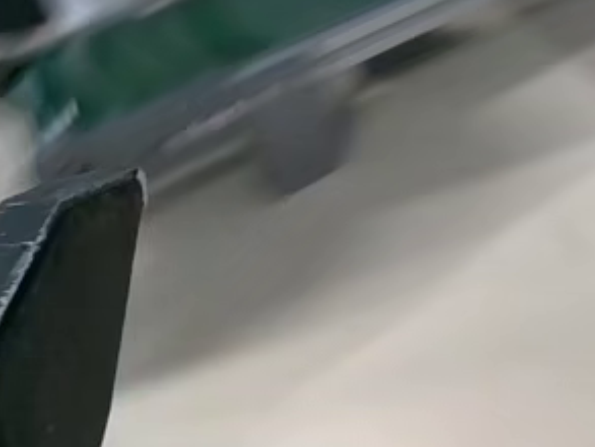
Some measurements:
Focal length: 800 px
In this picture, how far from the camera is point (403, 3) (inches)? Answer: Approx. 13.8 in
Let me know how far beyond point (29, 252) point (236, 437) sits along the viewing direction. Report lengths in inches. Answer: Approx. 8.0 in
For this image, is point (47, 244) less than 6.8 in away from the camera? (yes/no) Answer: Yes
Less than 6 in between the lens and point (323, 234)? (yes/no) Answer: No
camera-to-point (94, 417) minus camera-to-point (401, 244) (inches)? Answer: Approx. -9.7 in
